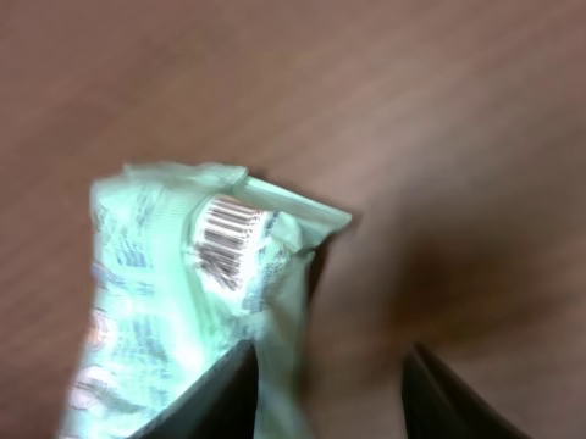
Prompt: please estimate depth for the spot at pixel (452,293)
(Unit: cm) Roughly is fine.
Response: 12 cm

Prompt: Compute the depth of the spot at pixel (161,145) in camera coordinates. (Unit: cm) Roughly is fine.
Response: 14 cm

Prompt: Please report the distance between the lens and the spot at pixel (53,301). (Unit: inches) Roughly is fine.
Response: 6 in

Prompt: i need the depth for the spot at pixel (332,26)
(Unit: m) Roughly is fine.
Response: 0.13 m

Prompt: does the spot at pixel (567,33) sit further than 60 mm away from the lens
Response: yes

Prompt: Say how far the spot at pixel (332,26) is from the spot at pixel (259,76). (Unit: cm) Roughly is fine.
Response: 3 cm

